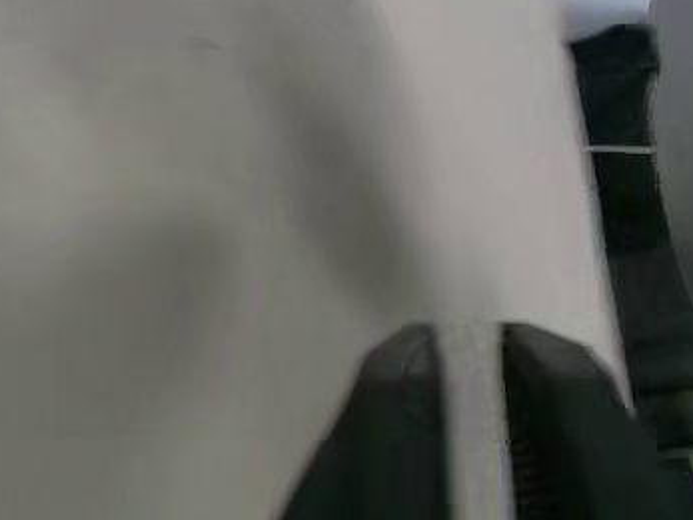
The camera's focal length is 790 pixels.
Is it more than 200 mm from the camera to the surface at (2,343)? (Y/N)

N.

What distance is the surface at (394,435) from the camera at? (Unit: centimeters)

Around 7.2 cm.

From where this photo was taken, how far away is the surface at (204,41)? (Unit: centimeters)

About 15.6 cm.

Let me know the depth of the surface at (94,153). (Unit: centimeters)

Around 12.0 cm.

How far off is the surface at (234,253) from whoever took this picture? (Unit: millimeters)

About 146 mm from the camera.

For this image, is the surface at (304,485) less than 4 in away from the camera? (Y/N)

Y.

